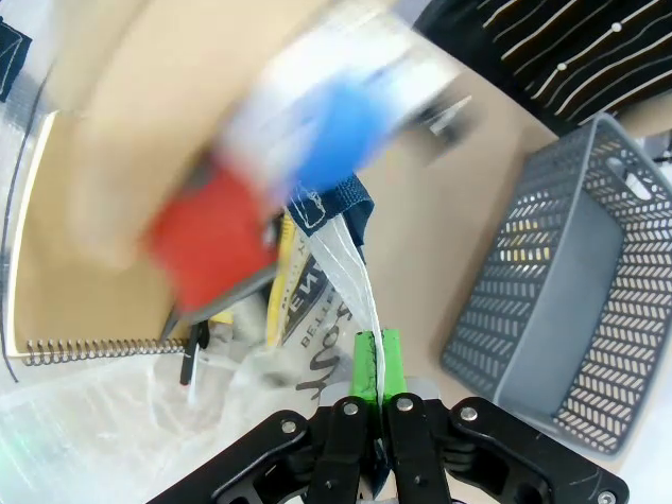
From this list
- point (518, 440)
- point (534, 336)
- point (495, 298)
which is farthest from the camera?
point (534, 336)

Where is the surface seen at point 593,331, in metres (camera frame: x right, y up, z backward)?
(0.316, -0.095, -0.394)

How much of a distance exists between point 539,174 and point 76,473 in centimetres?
59.8

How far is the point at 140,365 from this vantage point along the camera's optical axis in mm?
334

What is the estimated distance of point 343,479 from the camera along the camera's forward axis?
7.5cm

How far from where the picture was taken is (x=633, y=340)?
1.096ft

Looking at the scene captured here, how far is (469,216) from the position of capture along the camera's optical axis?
0.39 meters

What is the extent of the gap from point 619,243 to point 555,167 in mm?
193

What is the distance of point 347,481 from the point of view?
0.07m

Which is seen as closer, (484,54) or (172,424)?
(172,424)

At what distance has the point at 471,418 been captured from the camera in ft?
0.30

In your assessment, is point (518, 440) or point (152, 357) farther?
point (152, 357)

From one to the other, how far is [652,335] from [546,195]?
0.20 meters

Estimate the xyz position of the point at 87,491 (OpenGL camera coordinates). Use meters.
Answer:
(-0.284, -0.272, -0.314)

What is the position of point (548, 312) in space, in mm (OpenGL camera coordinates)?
(239, -66, -388)

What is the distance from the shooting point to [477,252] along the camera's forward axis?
0.38 m

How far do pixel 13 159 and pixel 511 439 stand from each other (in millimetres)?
511

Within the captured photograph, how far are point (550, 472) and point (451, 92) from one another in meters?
0.40

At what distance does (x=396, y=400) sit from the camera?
10.1cm

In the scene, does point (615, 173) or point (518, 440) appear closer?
point (518, 440)

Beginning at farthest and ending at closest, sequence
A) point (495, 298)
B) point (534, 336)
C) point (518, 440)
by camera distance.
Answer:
point (534, 336) → point (495, 298) → point (518, 440)

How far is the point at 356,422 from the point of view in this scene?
3.78 inches

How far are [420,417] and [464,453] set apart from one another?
17mm
